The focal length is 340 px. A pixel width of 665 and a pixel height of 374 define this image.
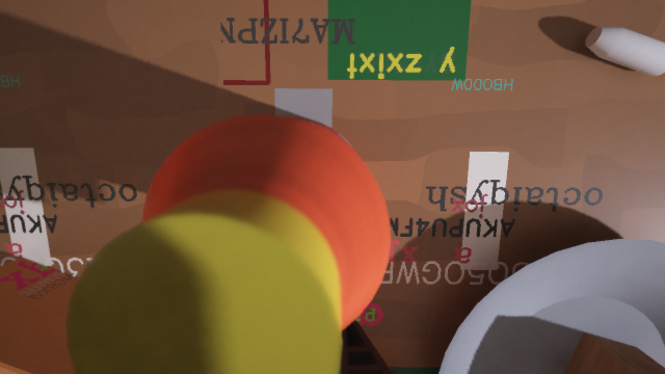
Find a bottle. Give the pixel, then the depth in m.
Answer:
(237, 258), 0.035 m

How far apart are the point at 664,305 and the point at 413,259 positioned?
0.110 m

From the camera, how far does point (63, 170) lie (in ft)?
0.477

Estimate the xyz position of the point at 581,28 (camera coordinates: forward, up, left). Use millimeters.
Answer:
(133, 63, -99)

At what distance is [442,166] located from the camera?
0.144m

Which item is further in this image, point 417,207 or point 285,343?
point 417,207

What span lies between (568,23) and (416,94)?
0.065 meters

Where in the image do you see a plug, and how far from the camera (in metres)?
(628, 49), 0.124 metres

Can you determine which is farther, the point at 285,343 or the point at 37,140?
the point at 37,140

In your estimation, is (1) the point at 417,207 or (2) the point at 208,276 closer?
(2) the point at 208,276

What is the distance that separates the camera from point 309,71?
137 mm

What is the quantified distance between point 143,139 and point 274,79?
6.2cm

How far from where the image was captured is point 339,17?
0.437 ft

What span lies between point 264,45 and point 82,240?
0.389 feet

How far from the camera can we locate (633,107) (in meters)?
0.139

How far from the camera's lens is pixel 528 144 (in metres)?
0.142

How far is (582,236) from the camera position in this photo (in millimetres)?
149

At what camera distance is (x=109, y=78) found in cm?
13.8

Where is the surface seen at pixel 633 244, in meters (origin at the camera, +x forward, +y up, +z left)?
(0.132, -0.023, -0.118)
